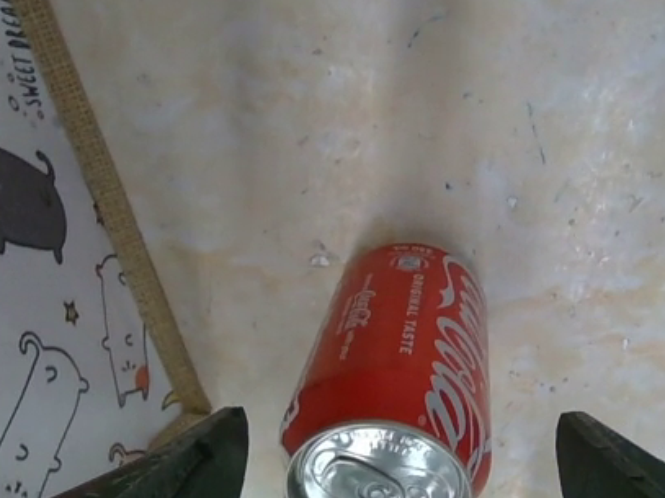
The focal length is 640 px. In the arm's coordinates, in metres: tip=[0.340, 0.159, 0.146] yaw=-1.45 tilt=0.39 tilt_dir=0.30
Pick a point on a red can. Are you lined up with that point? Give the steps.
Red can: pixel (396, 404)
Where the gripper would land: (430, 227)
Offset right in the image ≈ -0.004 m
Offset up in the image ≈ -0.013 m
Image right, in the arm's axes = (cos(yaw), sin(yaw)) = (cos(-1.45), sin(-1.45)) = (0.121, -0.993)
Image up, in the arm's axes = (-sin(yaw), cos(yaw)) = (0.993, 0.121)
Move = offset right * image right + offset up * image up = -0.004 * (0.121, -0.993) + (-0.013) * (0.993, 0.121) = (-0.013, 0.002) m
Target = tip + move = (0.340, 0.159) + (-0.013, 0.002) = (0.327, 0.161) m
Length of the move = sqrt((-0.013)^2 + 0.002^2) = 0.013 m
Lined up (within 0.02 m)? 0.013 < 0.02, so yes
